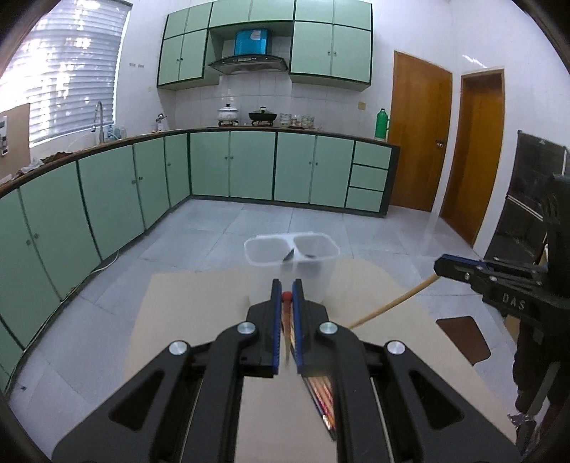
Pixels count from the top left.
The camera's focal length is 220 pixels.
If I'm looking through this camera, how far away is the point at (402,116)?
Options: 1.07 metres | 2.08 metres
2.08 metres
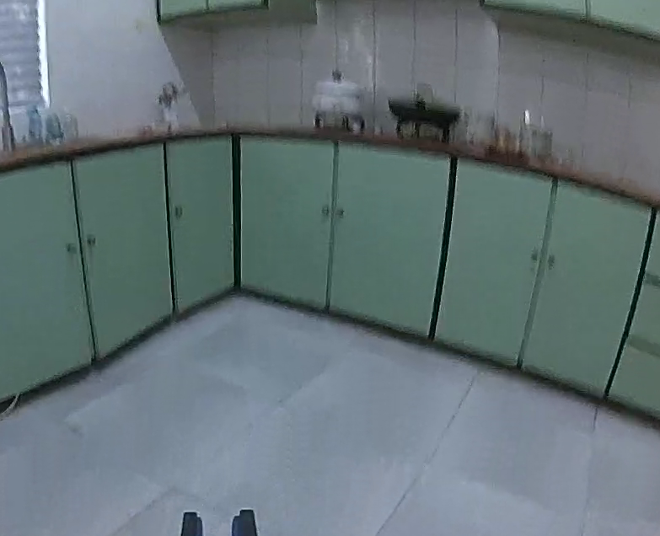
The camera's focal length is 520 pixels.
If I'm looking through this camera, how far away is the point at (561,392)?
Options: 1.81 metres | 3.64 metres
1.81 metres
